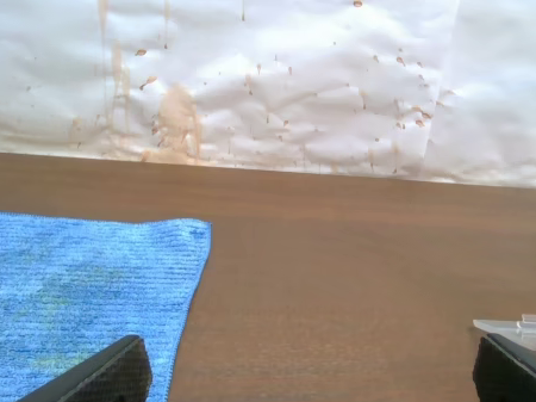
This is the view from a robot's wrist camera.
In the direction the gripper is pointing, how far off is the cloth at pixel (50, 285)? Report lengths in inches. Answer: 8 in.
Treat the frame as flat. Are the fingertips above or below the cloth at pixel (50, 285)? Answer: Below.
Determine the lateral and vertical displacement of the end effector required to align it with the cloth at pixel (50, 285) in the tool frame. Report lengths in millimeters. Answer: 237 mm to the left, 133 mm down.
